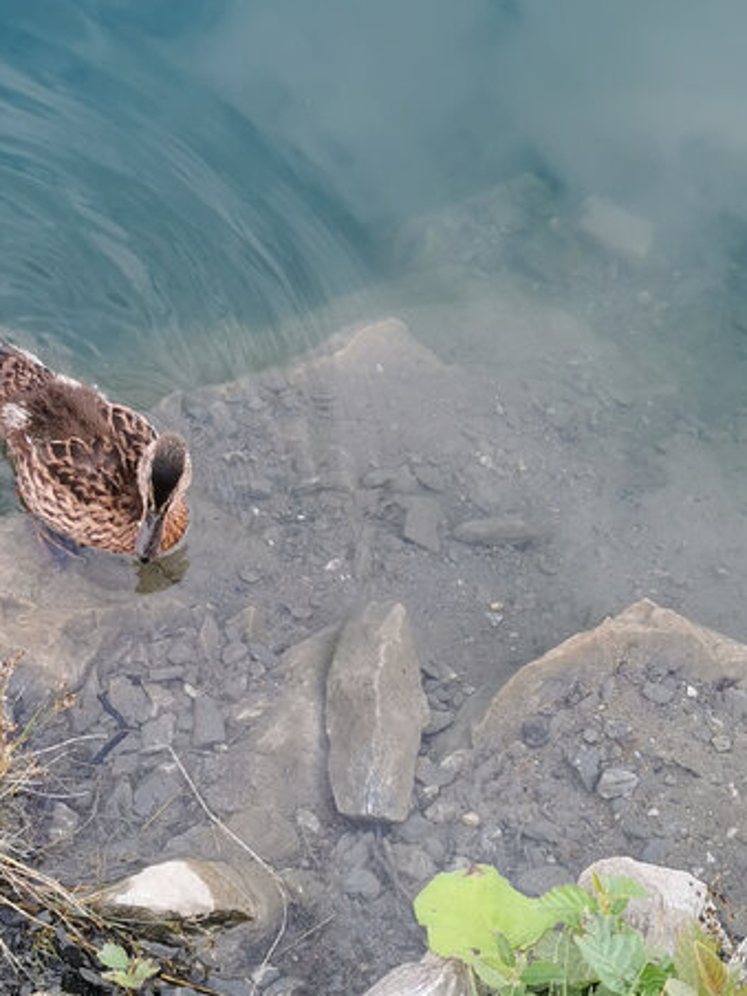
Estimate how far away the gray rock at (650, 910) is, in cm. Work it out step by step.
Endpoints: (589, 866), (677, 946)
Physical size ≈ 24.7 cm
Size in pixels = √((677 - 589)² + (946 - 866)²) = 119 px
Focal length ≈ 1630 px
Distance from the camera = focal length · physical size / size in pixels = 1630 · 24.7 / 119 = 338.3 cm
